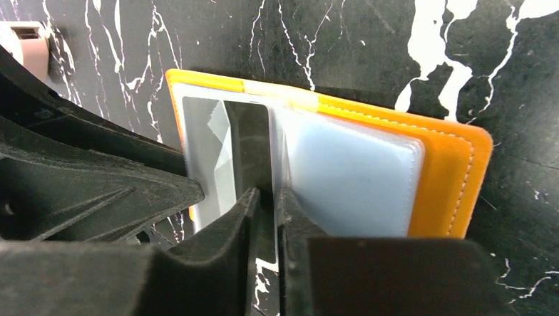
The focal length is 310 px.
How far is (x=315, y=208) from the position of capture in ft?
0.419

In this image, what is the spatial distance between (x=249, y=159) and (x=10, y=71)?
115 millimetres

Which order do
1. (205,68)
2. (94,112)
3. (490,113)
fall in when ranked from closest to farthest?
(490,113)
(205,68)
(94,112)

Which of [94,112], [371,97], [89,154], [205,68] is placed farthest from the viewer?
[94,112]

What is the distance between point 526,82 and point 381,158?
1.74 inches

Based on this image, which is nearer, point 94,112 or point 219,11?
point 219,11

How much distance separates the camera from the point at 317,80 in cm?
12.4

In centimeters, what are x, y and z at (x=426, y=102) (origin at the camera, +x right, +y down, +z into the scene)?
(4.8, -1.8, 10.0)

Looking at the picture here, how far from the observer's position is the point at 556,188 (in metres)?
0.086

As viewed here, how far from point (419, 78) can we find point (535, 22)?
31 mm

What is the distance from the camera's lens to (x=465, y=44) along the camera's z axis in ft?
0.292

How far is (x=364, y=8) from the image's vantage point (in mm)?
103

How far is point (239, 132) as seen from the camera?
0.473 feet

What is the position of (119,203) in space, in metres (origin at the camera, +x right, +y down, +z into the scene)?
(-0.076, 0.022, 0.147)

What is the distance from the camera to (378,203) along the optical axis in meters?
0.106

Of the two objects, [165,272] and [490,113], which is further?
[490,113]

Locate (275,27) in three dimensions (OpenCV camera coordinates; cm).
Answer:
(-0.2, -5.4, 12.8)

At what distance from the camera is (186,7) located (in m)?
0.158

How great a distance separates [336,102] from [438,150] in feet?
0.132

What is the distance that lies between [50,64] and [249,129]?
0.283 meters

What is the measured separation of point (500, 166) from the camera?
0.304ft

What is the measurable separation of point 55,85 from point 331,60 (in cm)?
32.1
